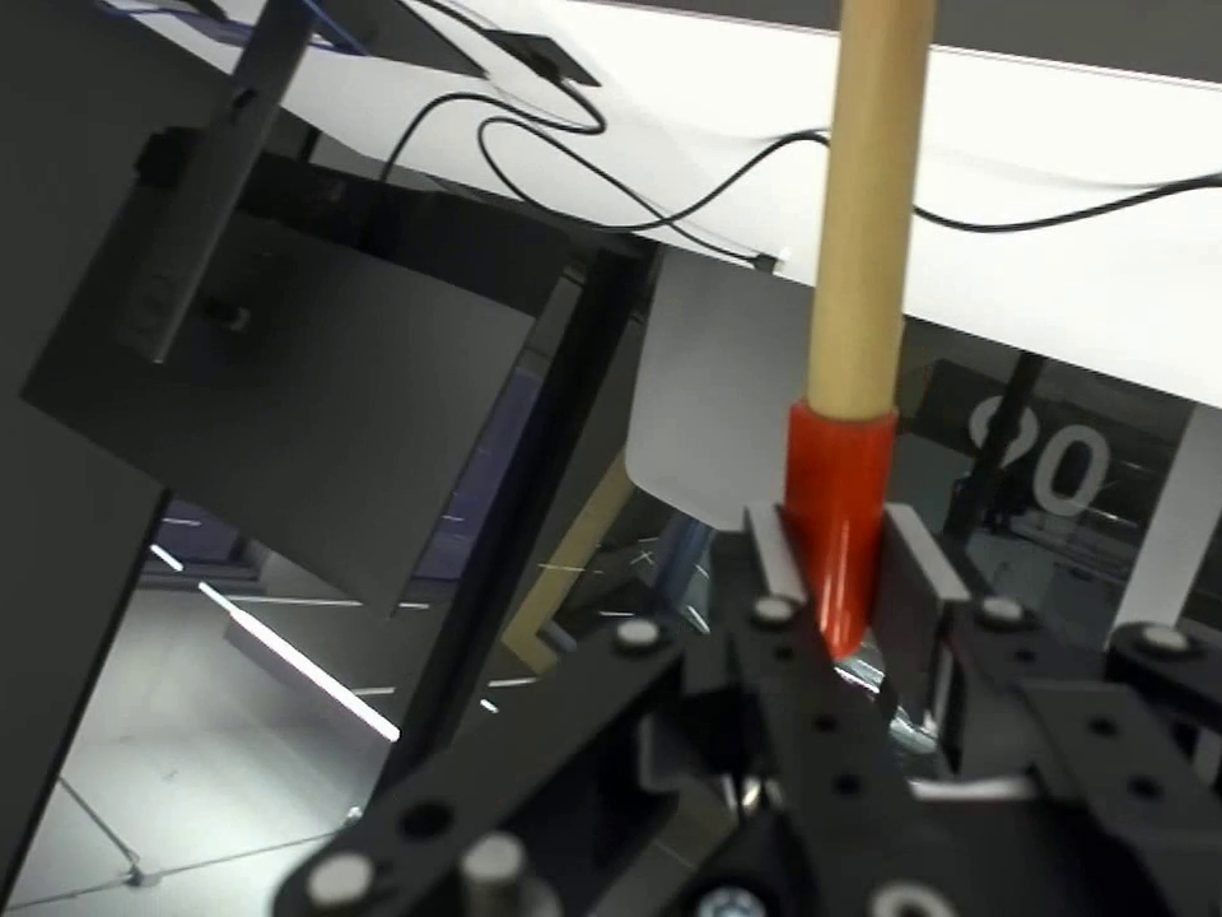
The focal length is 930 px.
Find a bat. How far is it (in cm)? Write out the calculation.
Pixel: (863, 255)
Endpoints: (812, 321), (901, 332)
Size in pixels = √((901 − 812)² + (332 − 321)²) = 90 px
Real size ≈ 1.5 cm
Depth = focal length × real size ÷ size in pixels = 930 × 1.5 ÷ 90 = 15.5 cm
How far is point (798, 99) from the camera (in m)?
0.658
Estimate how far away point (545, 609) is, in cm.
556.7
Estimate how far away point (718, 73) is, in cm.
67.0
